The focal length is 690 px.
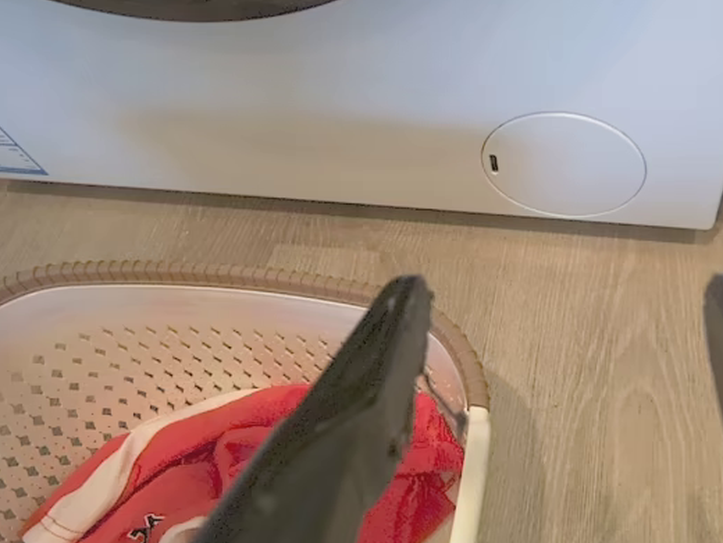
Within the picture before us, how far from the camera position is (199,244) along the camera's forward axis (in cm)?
60.7

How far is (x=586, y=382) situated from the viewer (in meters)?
0.467

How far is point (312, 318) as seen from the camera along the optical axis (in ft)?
1.302

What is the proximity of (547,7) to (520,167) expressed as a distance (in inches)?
5.51

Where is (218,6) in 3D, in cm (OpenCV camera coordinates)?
(-6.8, -12.8, 34.6)

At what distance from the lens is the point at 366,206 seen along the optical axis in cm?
58.3

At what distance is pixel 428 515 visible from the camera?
0.422m

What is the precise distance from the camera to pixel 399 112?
0.437 m

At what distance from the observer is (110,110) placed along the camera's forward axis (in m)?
0.521

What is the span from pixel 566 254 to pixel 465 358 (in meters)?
0.223

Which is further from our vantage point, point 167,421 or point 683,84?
point 167,421

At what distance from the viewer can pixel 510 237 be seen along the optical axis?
0.538m

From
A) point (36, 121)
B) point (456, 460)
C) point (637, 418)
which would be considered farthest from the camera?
point (36, 121)

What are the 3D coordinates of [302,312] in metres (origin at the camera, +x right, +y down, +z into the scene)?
(-0.030, 0.021, 0.395)

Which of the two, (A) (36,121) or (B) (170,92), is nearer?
(B) (170,92)

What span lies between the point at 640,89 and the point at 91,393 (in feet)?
1.212

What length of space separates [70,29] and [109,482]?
265 millimetres

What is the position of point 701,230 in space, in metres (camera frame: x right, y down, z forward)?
(0.263, -0.028, 0.498)

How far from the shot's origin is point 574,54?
0.354 m

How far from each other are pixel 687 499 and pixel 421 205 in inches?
10.84

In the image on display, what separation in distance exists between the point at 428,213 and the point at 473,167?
0.333 ft

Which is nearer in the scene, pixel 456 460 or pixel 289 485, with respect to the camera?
pixel 289 485

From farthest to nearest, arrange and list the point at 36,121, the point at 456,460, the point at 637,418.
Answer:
1. the point at 36,121
2. the point at 637,418
3. the point at 456,460
